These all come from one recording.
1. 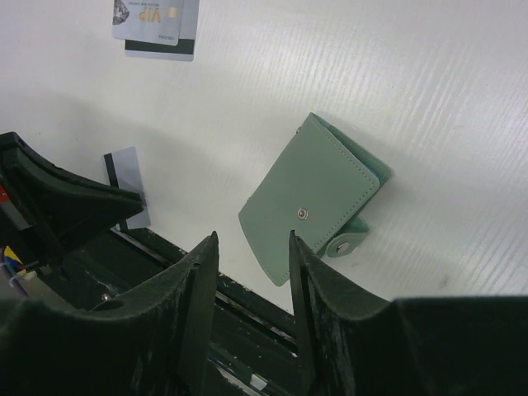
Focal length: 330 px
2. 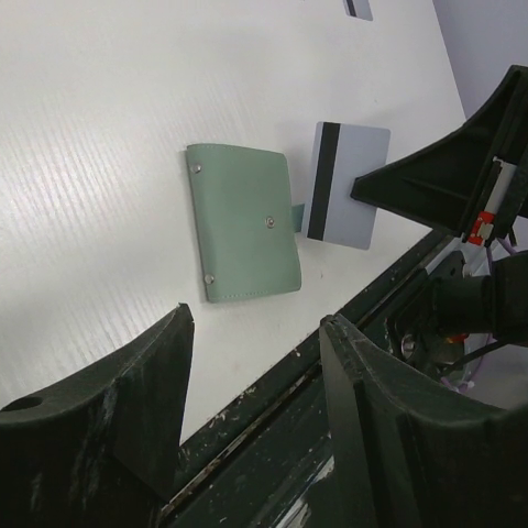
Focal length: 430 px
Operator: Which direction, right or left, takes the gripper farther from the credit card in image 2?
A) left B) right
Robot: A) left
